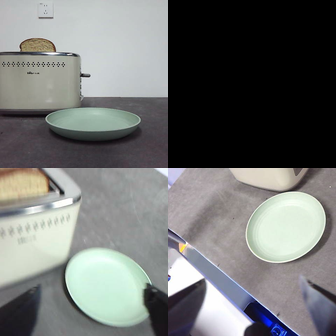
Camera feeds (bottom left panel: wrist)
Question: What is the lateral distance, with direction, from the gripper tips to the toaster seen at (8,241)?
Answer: Left: 5.4 inches

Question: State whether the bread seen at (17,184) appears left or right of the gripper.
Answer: Left

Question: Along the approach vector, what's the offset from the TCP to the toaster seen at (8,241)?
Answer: 8.8 inches

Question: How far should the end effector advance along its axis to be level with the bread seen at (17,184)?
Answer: 9.2 inches

